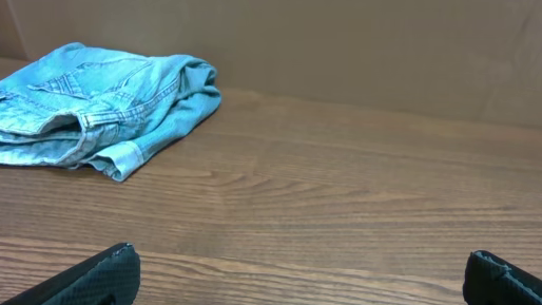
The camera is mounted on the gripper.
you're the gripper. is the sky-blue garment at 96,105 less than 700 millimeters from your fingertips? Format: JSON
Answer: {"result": true}
